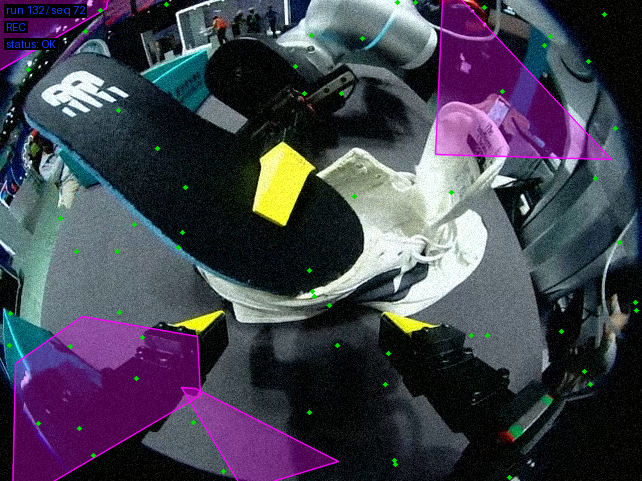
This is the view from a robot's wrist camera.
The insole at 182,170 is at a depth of 72 millimetres.
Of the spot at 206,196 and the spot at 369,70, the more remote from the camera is the spot at 369,70.
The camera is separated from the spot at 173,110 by 69 millimetres.
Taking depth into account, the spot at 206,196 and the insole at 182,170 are 16 millimetres apart.
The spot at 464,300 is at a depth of 195 millimetres.
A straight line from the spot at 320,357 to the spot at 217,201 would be 159 millimetres long.
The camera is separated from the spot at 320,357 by 173 millimetres.
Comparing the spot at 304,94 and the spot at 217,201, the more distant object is the spot at 304,94.
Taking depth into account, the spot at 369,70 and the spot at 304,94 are 685 millimetres apart.
